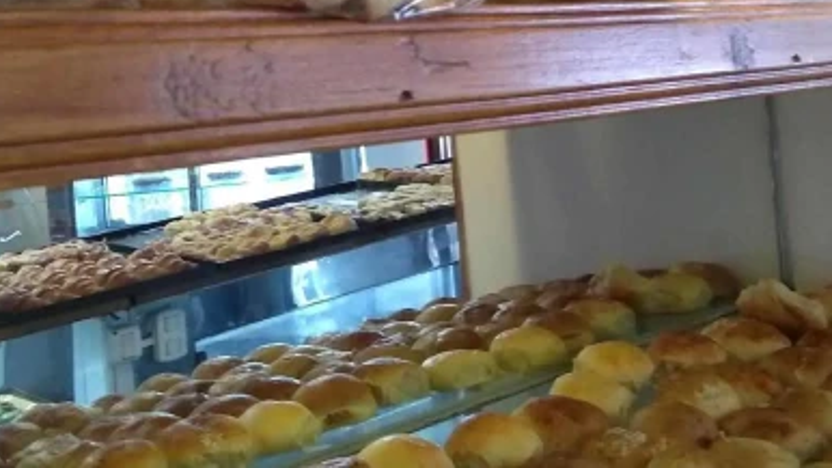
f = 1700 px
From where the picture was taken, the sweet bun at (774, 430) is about 107.4 cm away.
